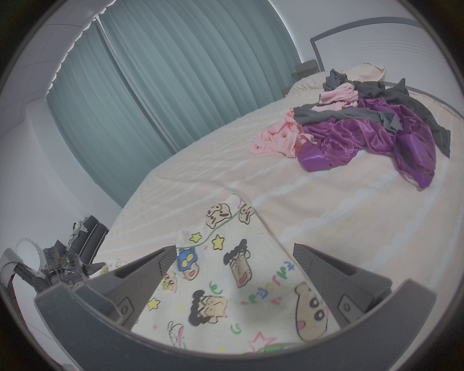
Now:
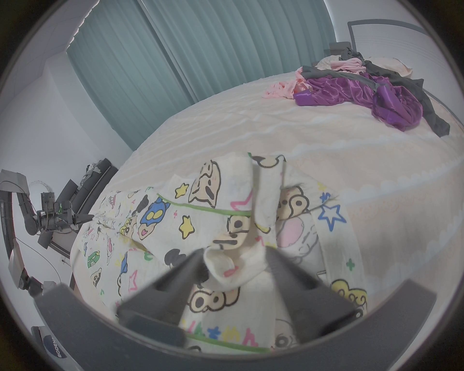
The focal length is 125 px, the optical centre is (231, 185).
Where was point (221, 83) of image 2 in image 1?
[198, 128]
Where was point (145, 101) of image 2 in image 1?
[125, 154]
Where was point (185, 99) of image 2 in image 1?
[165, 148]
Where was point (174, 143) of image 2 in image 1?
[158, 230]
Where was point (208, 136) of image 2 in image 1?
[198, 233]
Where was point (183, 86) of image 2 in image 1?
[161, 136]
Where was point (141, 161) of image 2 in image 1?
[125, 246]
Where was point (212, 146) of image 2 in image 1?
[210, 261]
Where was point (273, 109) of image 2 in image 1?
[276, 182]
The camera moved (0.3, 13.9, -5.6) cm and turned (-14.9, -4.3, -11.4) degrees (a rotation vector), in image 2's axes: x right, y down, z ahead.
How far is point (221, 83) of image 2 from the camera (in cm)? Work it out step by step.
Same point in image 1: (198, 128)
Lens distortion: too large to triangulate
Estimated depth ~ 114.8 cm
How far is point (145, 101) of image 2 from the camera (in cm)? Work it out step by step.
Same point in image 1: (125, 154)
Lens distortion: too large to triangulate
Estimated depth ~ 131.3 cm
